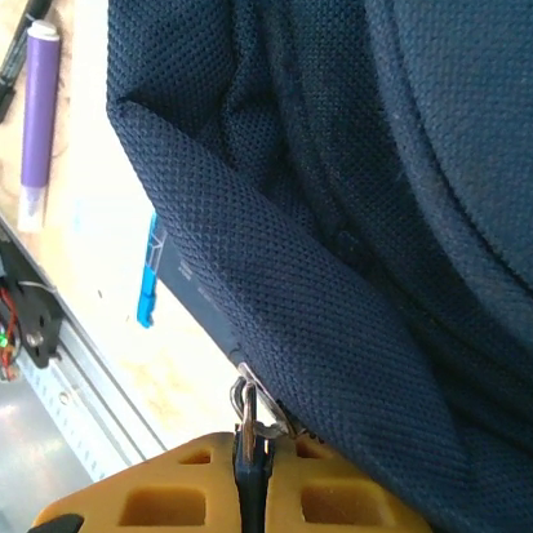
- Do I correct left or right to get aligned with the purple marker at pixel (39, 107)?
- Left!
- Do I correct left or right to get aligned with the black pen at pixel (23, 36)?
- Left!
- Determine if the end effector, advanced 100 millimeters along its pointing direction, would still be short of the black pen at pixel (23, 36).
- Yes
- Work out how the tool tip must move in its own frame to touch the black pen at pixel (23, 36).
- 133 millimeters left / 63 millimeters up / 244 millimeters forward.
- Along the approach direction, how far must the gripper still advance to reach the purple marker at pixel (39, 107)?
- Roughly 229 millimeters.
